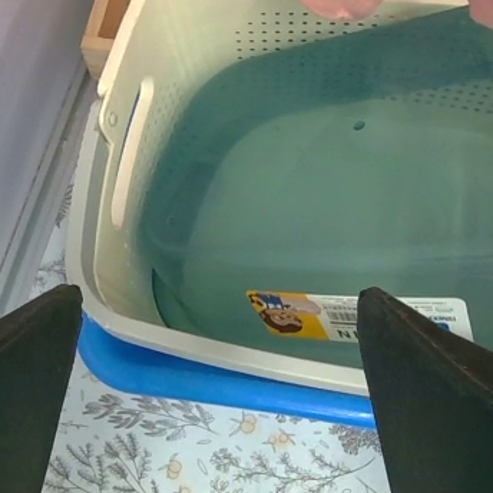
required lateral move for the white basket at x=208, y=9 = Left
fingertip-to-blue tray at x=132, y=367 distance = 22 cm
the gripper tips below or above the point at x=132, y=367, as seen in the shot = Above
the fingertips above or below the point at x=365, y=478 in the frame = Above
